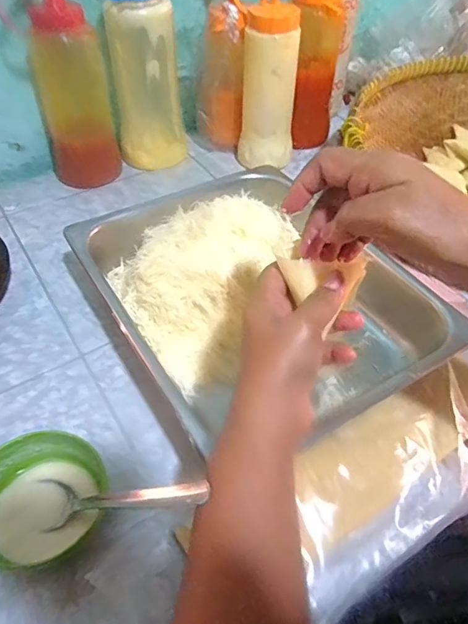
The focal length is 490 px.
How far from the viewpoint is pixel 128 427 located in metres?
0.418

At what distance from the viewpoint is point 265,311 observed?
31.8 cm

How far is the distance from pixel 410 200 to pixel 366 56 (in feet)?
2.366

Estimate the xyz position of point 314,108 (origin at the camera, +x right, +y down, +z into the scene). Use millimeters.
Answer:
(116, -292, 715)

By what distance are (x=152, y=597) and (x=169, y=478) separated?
0.290 feet

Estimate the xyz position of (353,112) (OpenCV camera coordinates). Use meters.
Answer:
(0.141, -0.236, 0.589)

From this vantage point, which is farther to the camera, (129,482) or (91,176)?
(91,176)

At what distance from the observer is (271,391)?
29.1cm

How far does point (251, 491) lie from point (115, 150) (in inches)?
20.71

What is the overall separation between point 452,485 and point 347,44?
632 mm

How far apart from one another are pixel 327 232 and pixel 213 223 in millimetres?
177

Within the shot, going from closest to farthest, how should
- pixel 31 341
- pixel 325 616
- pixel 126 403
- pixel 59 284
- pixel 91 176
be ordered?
pixel 325 616 → pixel 126 403 → pixel 31 341 → pixel 59 284 → pixel 91 176

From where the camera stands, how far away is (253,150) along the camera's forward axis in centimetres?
67.8

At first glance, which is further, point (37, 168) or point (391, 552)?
point (37, 168)

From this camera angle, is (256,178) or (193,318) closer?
(193,318)

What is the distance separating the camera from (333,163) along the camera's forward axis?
0.961ft

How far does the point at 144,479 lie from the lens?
1.285 feet

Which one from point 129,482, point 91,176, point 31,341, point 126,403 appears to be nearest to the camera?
point 129,482

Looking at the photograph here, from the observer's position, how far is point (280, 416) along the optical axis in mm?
290

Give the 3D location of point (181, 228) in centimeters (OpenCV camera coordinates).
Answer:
(-5.3, -8.3, 49.7)

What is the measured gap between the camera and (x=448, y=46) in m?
0.720

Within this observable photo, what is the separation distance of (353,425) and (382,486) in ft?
0.173

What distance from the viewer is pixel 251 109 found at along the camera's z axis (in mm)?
646
